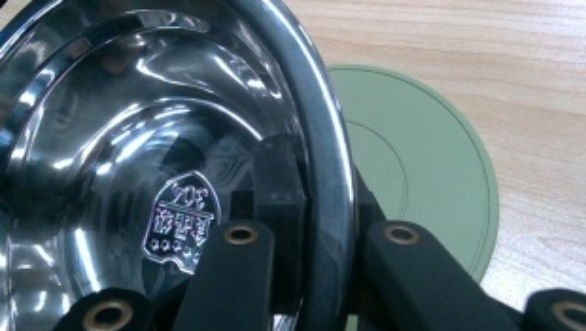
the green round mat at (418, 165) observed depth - 21 cm.
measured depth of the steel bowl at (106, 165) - 17 cm.
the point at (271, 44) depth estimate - 9 cm.
